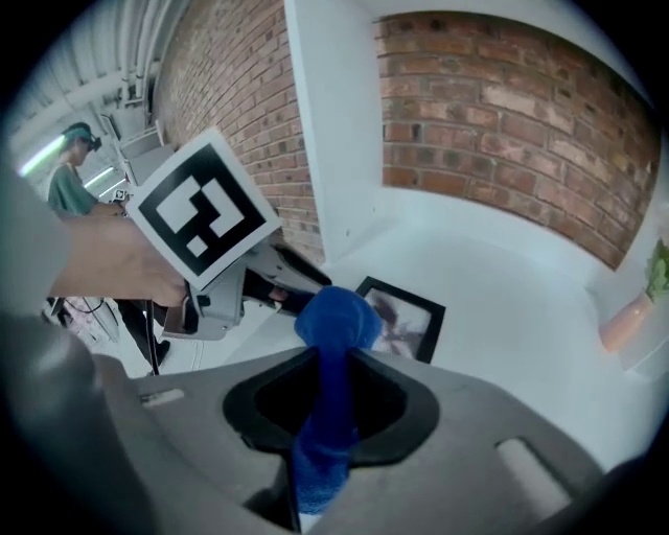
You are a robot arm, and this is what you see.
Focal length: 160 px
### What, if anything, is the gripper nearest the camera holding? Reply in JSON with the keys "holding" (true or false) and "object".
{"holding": true, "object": "blue cloth"}

### Next, the distance between the blue cloth at [337, 319] and the spot at pixel [270, 330]. (in centimeters) No need to be exact.
12 centimetres

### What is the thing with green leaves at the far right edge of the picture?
It looks like a plant in a pinkish vase or pot.

### Tell me how far into the scene the blue cloth at [337, 319] sits, measured from the camera. (in centimeters) No need to be exact.
11 centimetres

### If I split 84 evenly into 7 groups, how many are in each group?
12 in each

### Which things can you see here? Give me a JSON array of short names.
["gripper", "blue cloth", "black and white square marker", "hand", "picture frame", "brick wall", "white shelf", "plant", "person"]

### closer one? the spot at pixel [239, 157] / the spot at pixel [251, 208]
The spot at pixel [251, 208]

